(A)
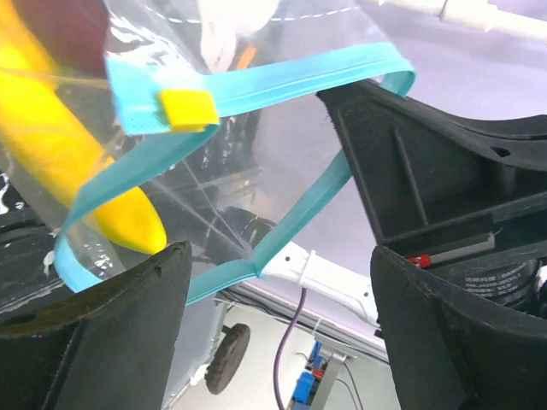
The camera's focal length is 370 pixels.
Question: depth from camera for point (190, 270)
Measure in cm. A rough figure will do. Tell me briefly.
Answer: Point (190, 270) sits about 15 centimetres away.

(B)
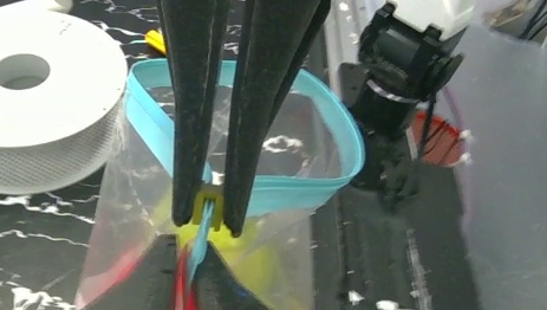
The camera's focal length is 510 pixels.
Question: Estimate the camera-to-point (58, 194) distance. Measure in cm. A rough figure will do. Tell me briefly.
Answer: About 45 centimetres.

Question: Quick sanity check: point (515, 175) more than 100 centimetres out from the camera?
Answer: No.

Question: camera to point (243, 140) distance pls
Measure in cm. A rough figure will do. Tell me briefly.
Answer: It's 12 centimetres away.

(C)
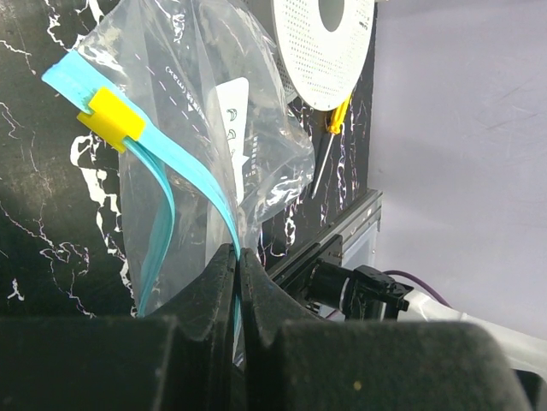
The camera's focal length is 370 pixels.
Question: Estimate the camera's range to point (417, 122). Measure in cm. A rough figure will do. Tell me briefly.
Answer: 68 centimetres from the camera.

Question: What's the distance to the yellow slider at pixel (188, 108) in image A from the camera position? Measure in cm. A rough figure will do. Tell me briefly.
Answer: I'd say 11 centimetres.

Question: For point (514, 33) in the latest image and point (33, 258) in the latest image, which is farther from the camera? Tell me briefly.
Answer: I'd go with point (514, 33) in the latest image.

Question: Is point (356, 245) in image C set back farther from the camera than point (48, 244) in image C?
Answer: Yes.

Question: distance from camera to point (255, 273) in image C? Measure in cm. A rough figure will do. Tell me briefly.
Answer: Close to 11 centimetres.

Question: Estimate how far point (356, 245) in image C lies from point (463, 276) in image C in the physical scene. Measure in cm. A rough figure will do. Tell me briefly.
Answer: They're about 22 centimetres apart.

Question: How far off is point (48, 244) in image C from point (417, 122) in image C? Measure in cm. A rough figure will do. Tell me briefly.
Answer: The distance is about 63 centimetres.

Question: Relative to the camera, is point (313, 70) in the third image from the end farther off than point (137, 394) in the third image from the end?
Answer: Yes.

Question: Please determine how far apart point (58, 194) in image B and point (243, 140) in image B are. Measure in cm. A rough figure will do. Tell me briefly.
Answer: Straight line: 39 centimetres.

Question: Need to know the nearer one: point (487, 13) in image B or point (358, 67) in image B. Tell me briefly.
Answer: Point (358, 67) in image B is the nearer one.

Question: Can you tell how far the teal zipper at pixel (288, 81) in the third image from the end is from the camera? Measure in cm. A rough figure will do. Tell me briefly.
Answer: It's about 14 centimetres away.

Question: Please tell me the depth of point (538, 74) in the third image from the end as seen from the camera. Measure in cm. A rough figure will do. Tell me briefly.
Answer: Roughly 61 centimetres.

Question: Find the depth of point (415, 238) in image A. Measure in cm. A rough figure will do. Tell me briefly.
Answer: 17 centimetres.

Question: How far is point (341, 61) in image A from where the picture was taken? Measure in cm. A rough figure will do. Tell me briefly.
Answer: Maybe 15 centimetres.

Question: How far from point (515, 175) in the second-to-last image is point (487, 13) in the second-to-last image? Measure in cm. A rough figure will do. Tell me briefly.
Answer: Around 34 centimetres, point to point.

